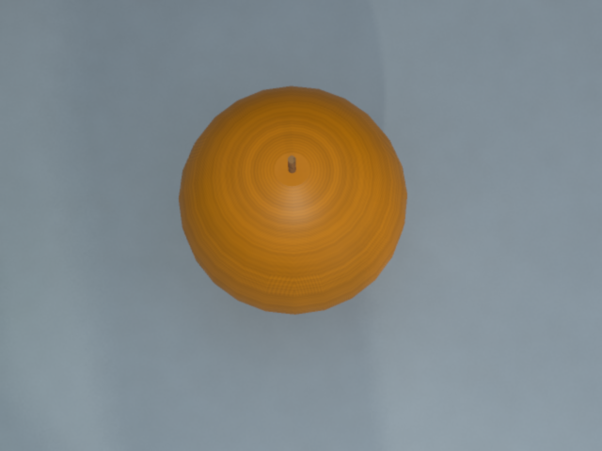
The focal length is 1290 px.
depth to pixel (x=205, y=171) (m)	0.415
pixel (x=297, y=212) depth estimate (m)	0.402
pixel (x=297, y=212) / pixel (x=94, y=430) distance (m)	0.117
pixel (x=373, y=188) depth (from camera) (m)	0.411
depth of pixel (x=94, y=430) (m)	0.454
pixel (x=285, y=252) depth (from camera) (m)	0.405
